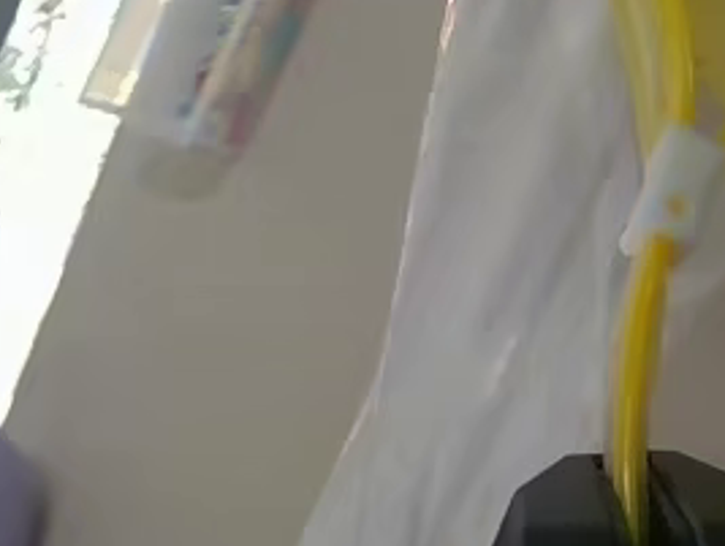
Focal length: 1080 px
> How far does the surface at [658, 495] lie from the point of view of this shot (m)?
About 0.081 metres.
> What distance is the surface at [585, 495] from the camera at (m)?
About 0.080 metres.
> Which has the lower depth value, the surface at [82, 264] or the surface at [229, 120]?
The surface at [229, 120].
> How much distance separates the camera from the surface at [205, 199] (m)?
About 0.443 metres.
